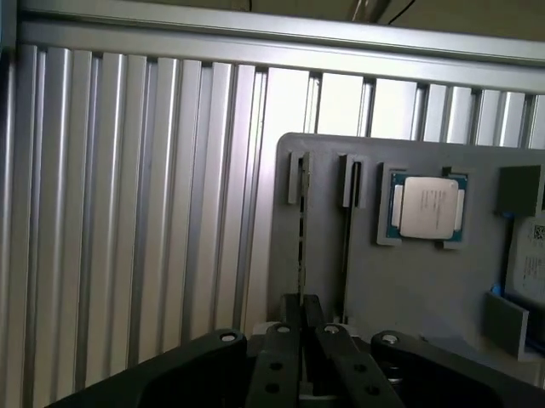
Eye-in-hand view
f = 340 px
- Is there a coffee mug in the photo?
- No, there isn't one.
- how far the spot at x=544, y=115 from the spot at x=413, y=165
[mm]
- Around 109 mm.
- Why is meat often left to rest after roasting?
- So it keeps more of its juices when cut.
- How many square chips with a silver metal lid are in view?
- One.
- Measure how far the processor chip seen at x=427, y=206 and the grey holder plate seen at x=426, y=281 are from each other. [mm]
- ~58 mm
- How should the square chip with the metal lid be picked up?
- Gently by its edges, without touching the contacts underneath.
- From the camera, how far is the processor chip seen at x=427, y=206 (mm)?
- 229 mm or so.
